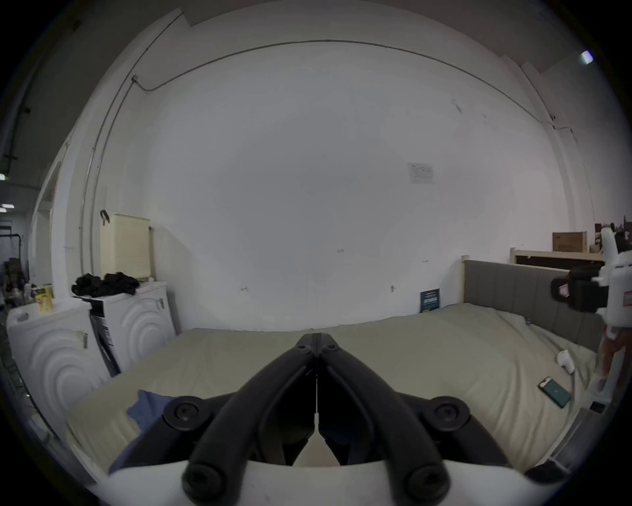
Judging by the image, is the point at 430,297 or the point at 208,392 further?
the point at 430,297

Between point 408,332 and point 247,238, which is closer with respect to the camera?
point 408,332

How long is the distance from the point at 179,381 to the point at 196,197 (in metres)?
1.18

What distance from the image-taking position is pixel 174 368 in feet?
1.89

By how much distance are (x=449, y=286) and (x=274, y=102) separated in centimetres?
193.7

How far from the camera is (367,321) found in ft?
3.84

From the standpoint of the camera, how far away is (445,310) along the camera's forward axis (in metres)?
1.02

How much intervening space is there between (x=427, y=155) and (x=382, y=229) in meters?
0.73

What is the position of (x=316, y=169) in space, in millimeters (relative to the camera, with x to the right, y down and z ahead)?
(1, -556, 1149)

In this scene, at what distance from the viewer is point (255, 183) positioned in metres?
1.15

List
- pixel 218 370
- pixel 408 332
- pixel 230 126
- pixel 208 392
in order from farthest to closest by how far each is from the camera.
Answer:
pixel 230 126 > pixel 408 332 > pixel 218 370 > pixel 208 392

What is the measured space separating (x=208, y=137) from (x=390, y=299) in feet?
5.94

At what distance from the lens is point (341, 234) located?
1164 millimetres

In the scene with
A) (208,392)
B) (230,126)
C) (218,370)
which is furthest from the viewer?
(230,126)

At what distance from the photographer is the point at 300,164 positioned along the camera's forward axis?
114.7cm

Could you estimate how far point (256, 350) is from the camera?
836 mm

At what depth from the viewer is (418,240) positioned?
1.17 meters

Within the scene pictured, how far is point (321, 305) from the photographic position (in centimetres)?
116.7

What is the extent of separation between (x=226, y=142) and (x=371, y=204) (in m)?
1.15

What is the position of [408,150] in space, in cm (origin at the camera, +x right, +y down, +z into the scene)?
(68.7, -77.3, 114.8)

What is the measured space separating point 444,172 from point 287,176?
47.29 inches

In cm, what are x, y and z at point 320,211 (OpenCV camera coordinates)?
(2.5, -26.6, 116.0)

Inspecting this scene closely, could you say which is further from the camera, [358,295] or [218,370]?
[358,295]
